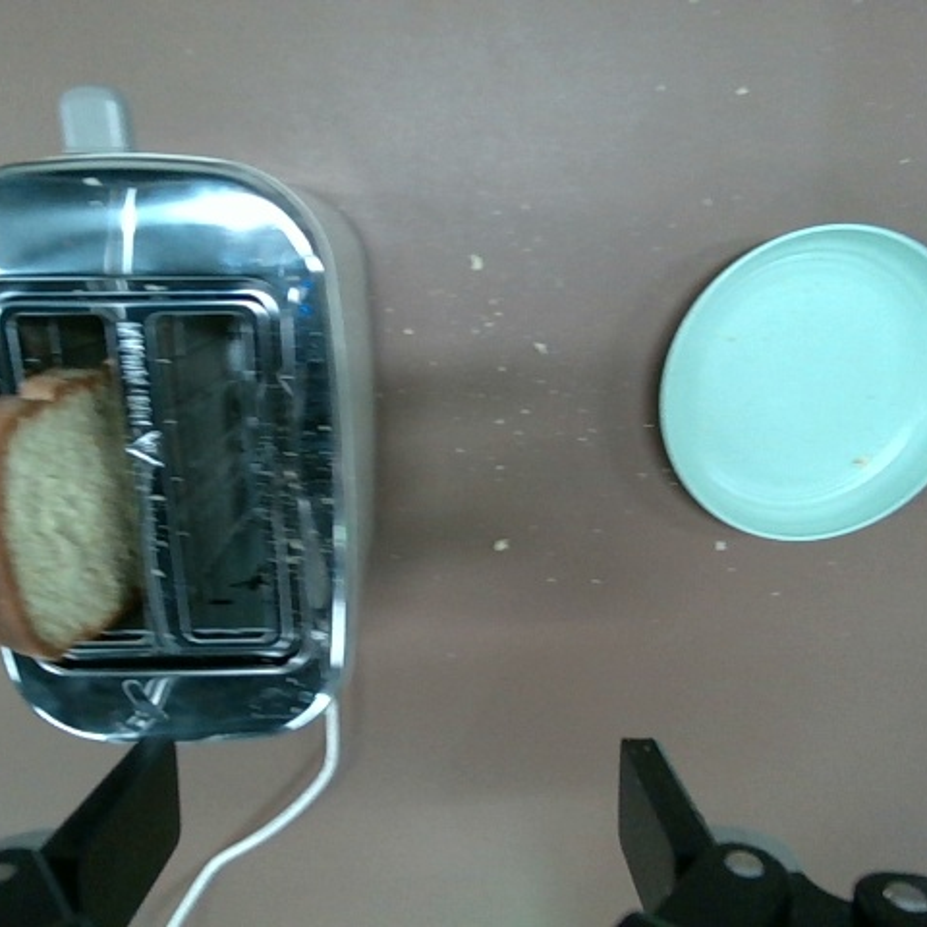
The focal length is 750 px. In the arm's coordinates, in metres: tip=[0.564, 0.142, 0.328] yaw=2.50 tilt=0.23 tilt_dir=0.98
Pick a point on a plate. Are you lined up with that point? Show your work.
Plate: at (821, 375)
Spot straight below the gripper: (424, 405)
Error right in the image ≈ 0.254 m
Error up in the image ≈ 0.014 m
Image right, in the arm's axes = (cos(yaw), sin(yaw)) = (cos(2.50), sin(2.50)) = (-0.801, 0.598)
Image up, in the arm's axes = (-sin(yaw), cos(yaw)) = (-0.598, -0.801)
Move = error right × image right + error up × image up = 0.254 × (-0.801, 0.598) + 0.014 × (-0.598, -0.801) = (-0.212, 0.141) m
New position = tip + move = (0.564, 0.142) + (-0.212, 0.141) = (0.352, 0.283) m
Length of the move = √((-0.212)² + 0.141²) = 0.255 m
Lined up (within 0.02 m)? 0.255 ≥ 0.02, so no
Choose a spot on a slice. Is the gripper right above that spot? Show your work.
Slice: at (45, 474)
Spot straight below the gripper: (424, 405)
Error right in the image ≈ -0.135 m
Error up in the image ≈ 0.027 m, ignoring height (the point only appears below the landing spot because of the viewpoint)
Image right, in the arm's axes = (cos(yaw), sin(yaw)) = (cos(2.50), sin(2.50)) = (-0.801, 0.598)
Image up, in the arm's axes = (-sin(yaw), cos(yaw)) = (-0.598, -0.801)
Move = error right × image right + error up × image up = -0.135 × (-0.801, 0.598) + 0.027 × (-0.598, -0.801) = (0.092, -0.102) m
New position = tip + move = (0.564, 0.142) + (0.092, -0.102) = (0.656, 0.040) m
Length of the move = √(0.092² + (-0.102)²) = 0.137 m
Lined up (within 0.02 m)? 0.137 ≥ 0.02, so no
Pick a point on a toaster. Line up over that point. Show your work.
Toaster: at (196, 275)
Spot straight below the gripper: (424, 405)
Error right in the image ≈ -0.078 m
Error up in the image ≈ 0.095 m
Image right, in the arm's axes = (cos(yaw), sin(yaw)) = (cos(2.50), sin(2.50)) = (-0.801, 0.598)
Image up, in the arm's axes = (-sin(yaw), cos(yaw)) = (-0.598, -0.801)
Move = error right × image right + error up × image up = -0.078 × (-0.801, 0.598) + 0.095 × (-0.598, -0.801) = (0.006, -0.123) m
New position = tip + move = (0.564, 0.142) + (0.006, -0.123) = (0.570, 0.019) m
Length of the move = √(0.006² + (-0.123)²) = 0.123 m
Lined up already (within 0.02 m)? 0.123 ≥ 0.02, so no
